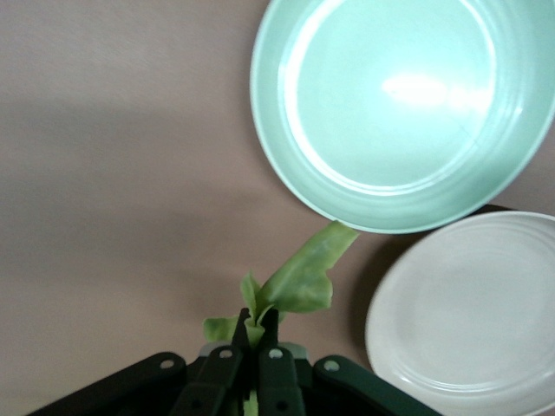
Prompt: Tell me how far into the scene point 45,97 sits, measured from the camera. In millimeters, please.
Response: 249 mm

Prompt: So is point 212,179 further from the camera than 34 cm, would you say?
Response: No

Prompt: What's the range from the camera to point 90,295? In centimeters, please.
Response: 29.8 cm

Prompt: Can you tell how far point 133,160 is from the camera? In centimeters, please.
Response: 26.2 cm

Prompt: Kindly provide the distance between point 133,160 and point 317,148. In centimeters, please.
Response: 14.3 cm

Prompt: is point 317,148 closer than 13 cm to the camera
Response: No

